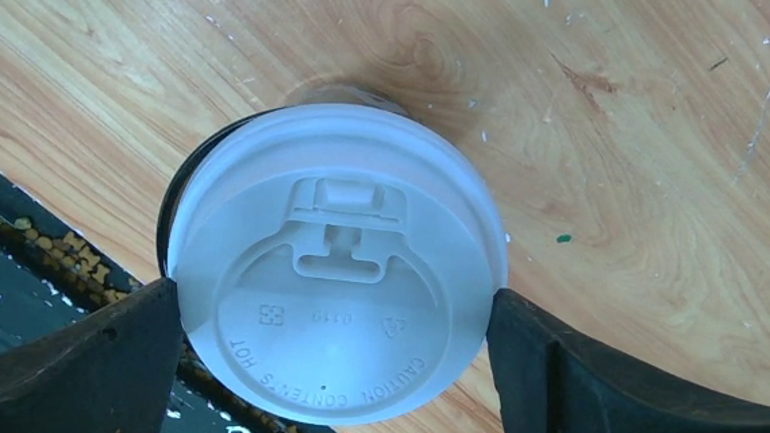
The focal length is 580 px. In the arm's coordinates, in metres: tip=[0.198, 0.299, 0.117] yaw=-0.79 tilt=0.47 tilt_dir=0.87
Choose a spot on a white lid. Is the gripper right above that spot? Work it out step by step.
White lid: at (339, 256)
Spot straight below the gripper: (333, 293)
Offset right in the picture ~ 0.003 m
Offset up in the picture ~ 0.014 m
Picture right, in the arm's axes = (cos(yaw), sin(yaw)) = (cos(-0.79), sin(-0.79)) = (0.704, -0.710)
Picture up, in the arm's axes = (-sin(yaw), cos(yaw)) = (0.710, 0.704)
Move = offset right * picture right + offset up * picture up = 0.003 * (0.704, -0.710) + 0.014 * (0.710, 0.704) = (0.012, 0.008) m
Goal = tip + move = (0.198, 0.299) + (0.012, 0.008) = (0.210, 0.307) m
Distance to move = sqrt(0.012**2 + 0.008**2) = 0.014 m
Lined up (within 0.02 m)? 0.014 < 0.02, so yes
